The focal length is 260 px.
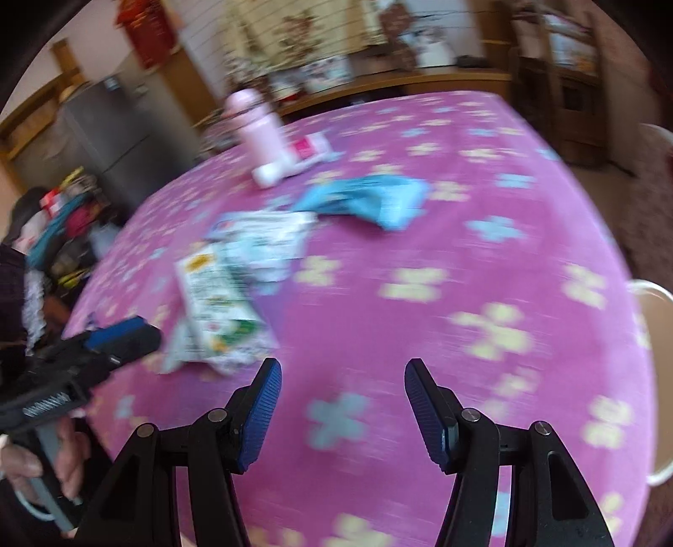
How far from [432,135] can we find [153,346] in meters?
0.429

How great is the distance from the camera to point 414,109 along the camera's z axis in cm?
42.3

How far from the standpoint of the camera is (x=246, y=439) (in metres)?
0.068

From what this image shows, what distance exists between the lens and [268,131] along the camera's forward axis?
1.101 feet

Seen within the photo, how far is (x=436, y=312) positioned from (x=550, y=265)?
4.23 inches

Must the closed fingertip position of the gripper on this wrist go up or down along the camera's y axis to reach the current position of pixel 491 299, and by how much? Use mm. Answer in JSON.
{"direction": "up", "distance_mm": 36}

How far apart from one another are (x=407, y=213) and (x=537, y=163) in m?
0.209

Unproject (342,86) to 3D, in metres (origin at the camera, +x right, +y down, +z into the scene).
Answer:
(0.017, -1.177, 1.077)

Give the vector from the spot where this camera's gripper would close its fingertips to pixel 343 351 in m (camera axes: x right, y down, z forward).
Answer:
(0.002, 0.000, 0.050)

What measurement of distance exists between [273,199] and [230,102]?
0.609 feet

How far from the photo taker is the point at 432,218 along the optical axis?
0.222 metres

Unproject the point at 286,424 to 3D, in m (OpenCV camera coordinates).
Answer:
(-0.037, 0.086, 0.161)

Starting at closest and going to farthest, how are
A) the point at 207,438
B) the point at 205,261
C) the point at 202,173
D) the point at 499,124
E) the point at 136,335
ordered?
the point at 207,438, the point at 136,335, the point at 205,261, the point at 499,124, the point at 202,173

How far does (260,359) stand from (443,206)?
0.217m

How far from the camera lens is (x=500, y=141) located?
0.883ft

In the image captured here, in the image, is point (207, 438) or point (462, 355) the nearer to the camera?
point (207, 438)

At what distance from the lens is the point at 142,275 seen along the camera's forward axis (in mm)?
406

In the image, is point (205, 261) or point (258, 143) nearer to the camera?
point (205, 261)

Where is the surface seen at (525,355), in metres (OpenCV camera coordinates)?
(0.118, 0.036, 0.131)

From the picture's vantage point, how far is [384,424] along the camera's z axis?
0.142m

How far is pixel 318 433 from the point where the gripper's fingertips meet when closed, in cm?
5.6

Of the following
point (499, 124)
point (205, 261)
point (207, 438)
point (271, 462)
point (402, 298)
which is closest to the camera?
point (207, 438)

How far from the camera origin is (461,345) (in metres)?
0.152

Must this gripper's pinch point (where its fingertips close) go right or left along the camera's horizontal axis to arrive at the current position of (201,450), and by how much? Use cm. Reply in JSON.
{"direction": "left", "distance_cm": 4.0}

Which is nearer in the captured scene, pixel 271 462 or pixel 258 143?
pixel 271 462

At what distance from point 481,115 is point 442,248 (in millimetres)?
373

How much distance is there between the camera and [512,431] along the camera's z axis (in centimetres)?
6.5
